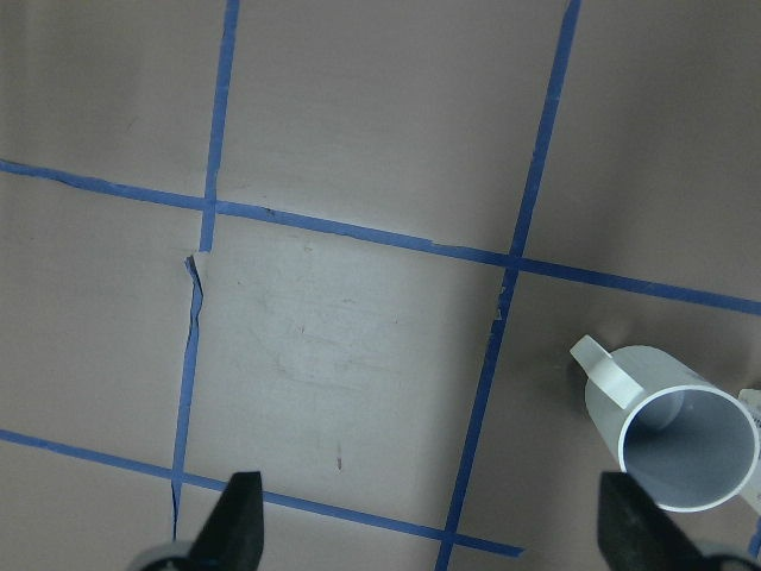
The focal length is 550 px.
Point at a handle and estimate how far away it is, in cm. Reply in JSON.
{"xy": [611, 380], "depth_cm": 34.7}
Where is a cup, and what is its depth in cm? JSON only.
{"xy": [674, 431], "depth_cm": 41.6}
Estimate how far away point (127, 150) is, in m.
0.433
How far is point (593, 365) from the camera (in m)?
0.360
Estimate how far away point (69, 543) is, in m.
0.506
